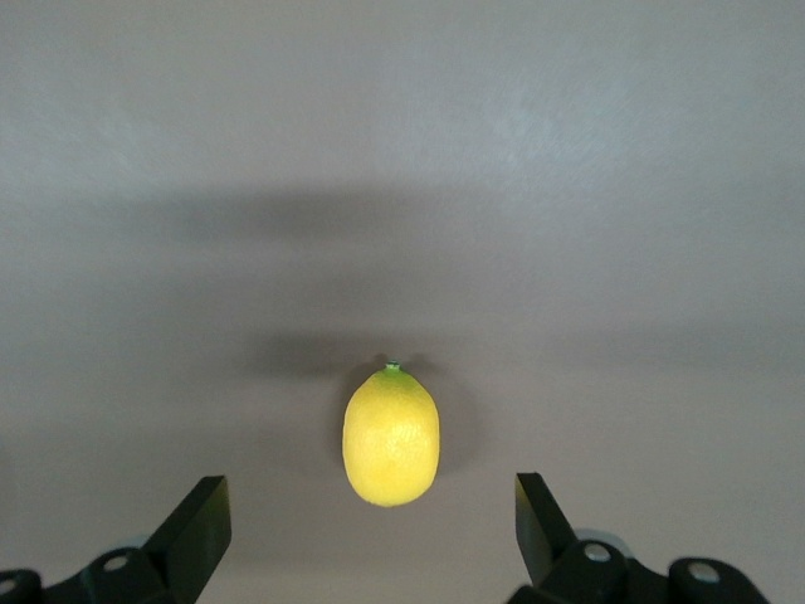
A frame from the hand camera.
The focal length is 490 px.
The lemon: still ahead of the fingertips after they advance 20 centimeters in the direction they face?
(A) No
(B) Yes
A
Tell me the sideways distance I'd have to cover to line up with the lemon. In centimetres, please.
Right 0.3 centimeters
